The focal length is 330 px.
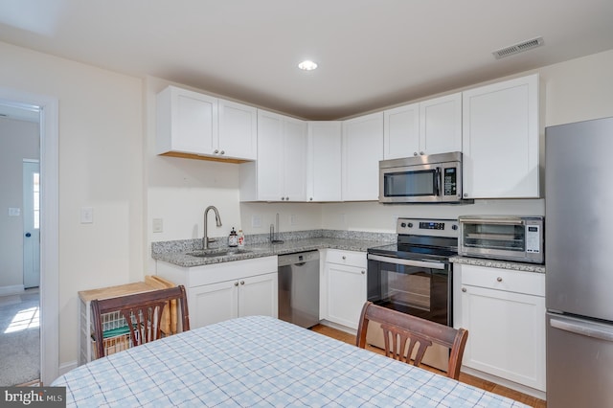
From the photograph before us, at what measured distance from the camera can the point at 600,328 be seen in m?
1.72

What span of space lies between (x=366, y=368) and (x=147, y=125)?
2.52 m

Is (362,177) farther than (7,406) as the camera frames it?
Yes

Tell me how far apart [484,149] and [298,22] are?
1695 millimetres

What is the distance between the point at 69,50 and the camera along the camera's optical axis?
7.38ft

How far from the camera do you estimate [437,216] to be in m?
3.08

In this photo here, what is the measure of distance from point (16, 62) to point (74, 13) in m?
0.77

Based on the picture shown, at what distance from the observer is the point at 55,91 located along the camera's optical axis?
2.34m

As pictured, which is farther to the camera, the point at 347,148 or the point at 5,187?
the point at 5,187

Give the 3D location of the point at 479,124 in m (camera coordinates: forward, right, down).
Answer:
(2.56, 1.36, -0.63)

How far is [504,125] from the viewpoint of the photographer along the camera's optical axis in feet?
8.02

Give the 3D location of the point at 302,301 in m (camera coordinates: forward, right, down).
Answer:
(3.15, -0.04, 0.94)

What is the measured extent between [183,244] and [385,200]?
1.88 m

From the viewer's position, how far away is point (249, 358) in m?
1.07

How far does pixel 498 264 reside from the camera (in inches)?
87.7

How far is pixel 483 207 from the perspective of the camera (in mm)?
2791

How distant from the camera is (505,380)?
2.27 meters

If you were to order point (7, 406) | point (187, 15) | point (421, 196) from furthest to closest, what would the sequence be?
point (421, 196), point (187, 15), point (7, 406)

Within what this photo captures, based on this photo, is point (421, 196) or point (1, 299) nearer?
point (421, 196)

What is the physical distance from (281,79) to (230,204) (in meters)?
1.30

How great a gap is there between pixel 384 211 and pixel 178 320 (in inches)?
87.9

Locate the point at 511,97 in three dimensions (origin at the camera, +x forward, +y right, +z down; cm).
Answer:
(241, 152, -79)

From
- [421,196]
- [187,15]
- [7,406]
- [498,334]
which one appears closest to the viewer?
[7,406]
